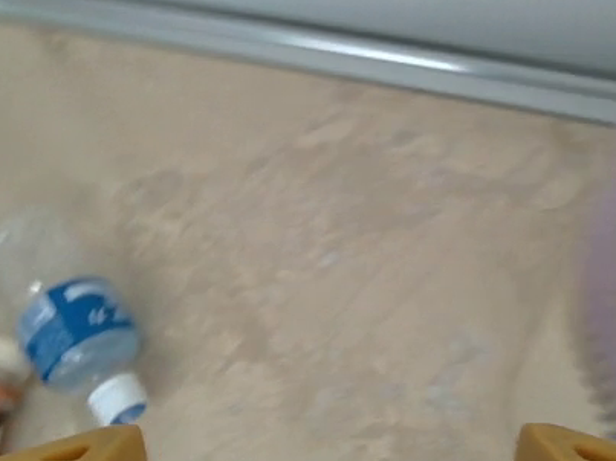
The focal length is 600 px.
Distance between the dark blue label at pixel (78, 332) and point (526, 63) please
44.0 cm
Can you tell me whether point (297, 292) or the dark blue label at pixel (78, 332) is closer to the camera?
The dark blue label at pixel (78, 332)
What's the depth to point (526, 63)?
54.6 cm
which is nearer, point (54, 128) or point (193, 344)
Point (193, 344)
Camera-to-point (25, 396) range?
41.6 cm
